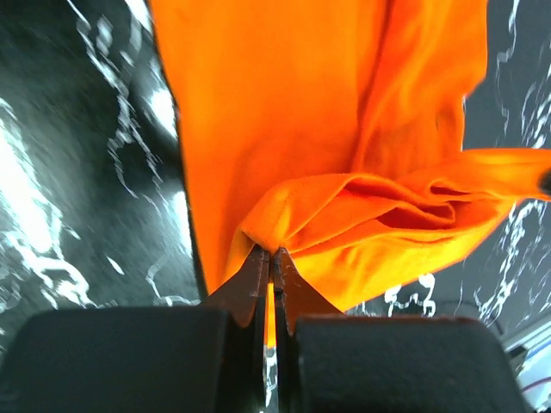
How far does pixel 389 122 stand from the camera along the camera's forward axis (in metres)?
0.207

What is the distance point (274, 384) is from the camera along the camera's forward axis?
0.200ft

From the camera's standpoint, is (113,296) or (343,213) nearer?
(343,213)

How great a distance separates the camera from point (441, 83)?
8.43 inches

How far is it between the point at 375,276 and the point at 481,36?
0.170 m

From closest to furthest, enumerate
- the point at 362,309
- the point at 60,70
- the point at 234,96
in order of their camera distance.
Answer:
1. the point at 60,70
2. the point at 234,96
3. the point at 362,309

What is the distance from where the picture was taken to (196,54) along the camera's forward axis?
0.499ft

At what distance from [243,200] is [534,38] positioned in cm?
26.2

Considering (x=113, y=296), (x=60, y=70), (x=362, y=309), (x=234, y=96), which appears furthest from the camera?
(x=362, y=309)

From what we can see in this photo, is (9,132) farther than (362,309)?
No

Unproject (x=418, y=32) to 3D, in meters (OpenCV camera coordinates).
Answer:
(0.081, -0.101, 0.189)

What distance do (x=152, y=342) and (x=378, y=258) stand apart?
190 mm

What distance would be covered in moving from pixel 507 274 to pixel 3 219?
47.7 cm

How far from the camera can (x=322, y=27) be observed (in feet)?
0.561

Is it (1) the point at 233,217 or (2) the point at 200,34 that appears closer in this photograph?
(2) the point at 200,34

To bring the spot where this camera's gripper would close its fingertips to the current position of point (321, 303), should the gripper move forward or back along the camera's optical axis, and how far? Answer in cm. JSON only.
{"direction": "back", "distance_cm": 6.6}

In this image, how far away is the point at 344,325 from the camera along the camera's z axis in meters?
0.033

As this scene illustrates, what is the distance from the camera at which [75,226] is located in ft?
0.534

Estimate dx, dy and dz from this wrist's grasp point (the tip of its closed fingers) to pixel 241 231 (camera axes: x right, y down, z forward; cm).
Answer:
(-1.3, -1.0, -1.2)

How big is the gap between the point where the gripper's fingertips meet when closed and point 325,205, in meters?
0.032

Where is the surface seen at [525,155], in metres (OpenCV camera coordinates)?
(0.136, -0.030, 0.181)

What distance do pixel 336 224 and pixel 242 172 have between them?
5.6cm

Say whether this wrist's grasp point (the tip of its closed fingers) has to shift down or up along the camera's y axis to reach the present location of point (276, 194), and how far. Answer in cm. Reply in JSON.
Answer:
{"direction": "up", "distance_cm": 2.6}

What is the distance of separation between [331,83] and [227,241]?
10.4 centimetres

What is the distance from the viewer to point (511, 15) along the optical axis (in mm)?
236

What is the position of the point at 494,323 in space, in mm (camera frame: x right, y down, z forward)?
(287, 149, 437)

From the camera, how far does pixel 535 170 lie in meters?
0.181
